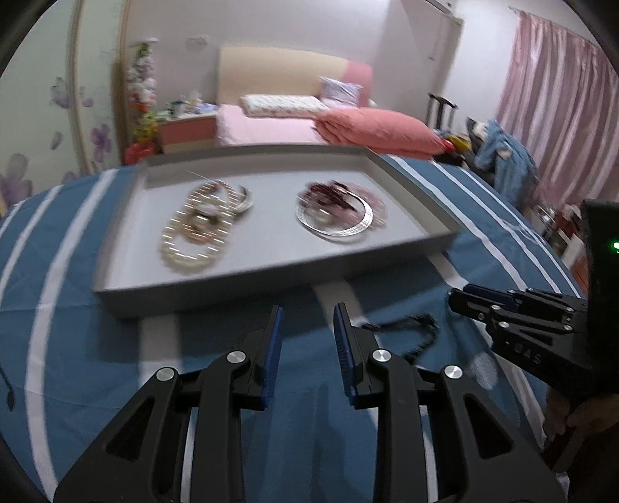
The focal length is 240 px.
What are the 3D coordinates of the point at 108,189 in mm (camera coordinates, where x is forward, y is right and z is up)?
(229, -269, 83)

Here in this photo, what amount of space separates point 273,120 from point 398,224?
1542 mm

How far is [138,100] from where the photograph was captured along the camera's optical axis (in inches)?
47.66

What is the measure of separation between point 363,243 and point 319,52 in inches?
90.56

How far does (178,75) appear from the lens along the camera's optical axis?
1349 millimetres

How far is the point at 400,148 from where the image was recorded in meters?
1.18

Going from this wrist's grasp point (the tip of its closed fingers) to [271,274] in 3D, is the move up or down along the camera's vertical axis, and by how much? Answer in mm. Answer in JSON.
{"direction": "up", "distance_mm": 21}

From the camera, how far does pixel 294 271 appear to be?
15.1 centimetres

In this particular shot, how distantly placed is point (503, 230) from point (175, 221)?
0.48m

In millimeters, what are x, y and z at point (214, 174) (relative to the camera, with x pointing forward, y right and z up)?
(269, -116, 95)

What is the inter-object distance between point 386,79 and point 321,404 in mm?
2848

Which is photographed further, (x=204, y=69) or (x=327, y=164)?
(x=204, y=69)

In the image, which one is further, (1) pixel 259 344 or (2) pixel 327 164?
(2) pixel 327 164

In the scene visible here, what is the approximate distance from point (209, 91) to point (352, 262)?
2.15 m

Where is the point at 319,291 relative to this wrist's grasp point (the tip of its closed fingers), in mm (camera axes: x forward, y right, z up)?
(45, 8, 5)

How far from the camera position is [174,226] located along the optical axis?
0.609 ft

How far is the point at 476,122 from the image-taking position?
1.55 meters

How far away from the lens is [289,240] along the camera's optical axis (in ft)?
0.68

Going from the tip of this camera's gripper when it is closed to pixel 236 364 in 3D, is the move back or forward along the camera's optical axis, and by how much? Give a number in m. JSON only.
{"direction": "back", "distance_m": 0.059}

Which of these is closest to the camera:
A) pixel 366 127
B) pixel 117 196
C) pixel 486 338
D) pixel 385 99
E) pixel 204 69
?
pixel 486 338

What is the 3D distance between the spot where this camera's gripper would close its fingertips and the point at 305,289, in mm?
44

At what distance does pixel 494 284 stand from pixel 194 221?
1.061 feet

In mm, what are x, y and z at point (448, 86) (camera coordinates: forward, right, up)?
(2071, 1748, 2063)

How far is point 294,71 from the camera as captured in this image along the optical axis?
1.66m

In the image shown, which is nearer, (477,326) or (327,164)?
(477,326)

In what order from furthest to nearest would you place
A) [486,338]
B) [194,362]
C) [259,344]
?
[486,338] > [194,362] > [259,344]

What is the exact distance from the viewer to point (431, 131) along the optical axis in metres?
1.21
